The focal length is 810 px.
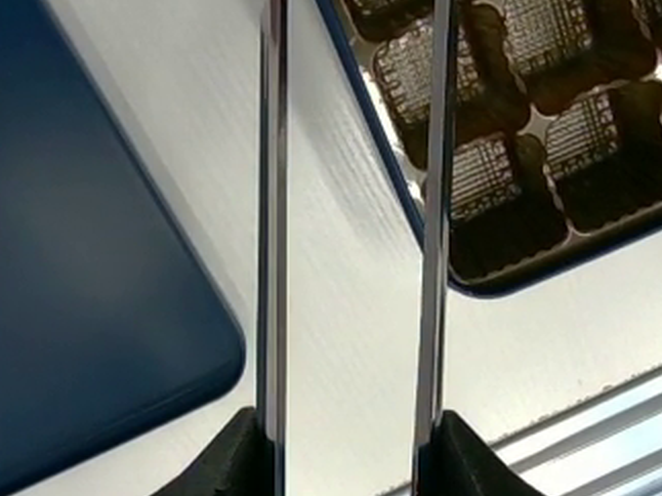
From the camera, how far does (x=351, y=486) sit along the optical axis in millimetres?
364

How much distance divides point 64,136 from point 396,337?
0.499ft

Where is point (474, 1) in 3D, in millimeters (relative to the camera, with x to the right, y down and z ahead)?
(43, -73, 247)

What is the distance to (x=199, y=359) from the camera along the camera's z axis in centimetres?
33.6

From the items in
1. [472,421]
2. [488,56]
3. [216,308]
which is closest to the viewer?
[488,56]

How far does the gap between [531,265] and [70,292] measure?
17.9 centimetres

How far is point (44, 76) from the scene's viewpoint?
0.968ft

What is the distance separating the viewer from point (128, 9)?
0.954 ft

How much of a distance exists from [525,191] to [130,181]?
0.149 m

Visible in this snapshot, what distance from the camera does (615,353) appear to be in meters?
0.350

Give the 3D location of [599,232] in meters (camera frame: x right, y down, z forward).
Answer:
(0.091, -0.005, 0.271)

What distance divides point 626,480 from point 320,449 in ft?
0.490

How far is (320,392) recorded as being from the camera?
1.137 feet

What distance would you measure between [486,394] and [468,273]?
97 millimetres

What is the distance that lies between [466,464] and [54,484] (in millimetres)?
290

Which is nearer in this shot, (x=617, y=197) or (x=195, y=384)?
(x=617, y=197)

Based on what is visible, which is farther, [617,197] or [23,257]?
[23,257]

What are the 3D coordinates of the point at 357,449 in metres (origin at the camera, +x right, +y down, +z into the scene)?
(0.012, 0.092, 0.358)

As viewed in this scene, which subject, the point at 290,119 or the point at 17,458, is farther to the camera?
the point at 17,458

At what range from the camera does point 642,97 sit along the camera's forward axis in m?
0.277

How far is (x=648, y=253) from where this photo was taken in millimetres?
335

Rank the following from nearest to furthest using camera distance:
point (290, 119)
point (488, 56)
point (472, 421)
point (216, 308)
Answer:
point (488, 56), point (290, 119), point (216, 308), point (472, 421)

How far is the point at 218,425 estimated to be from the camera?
1.136ft
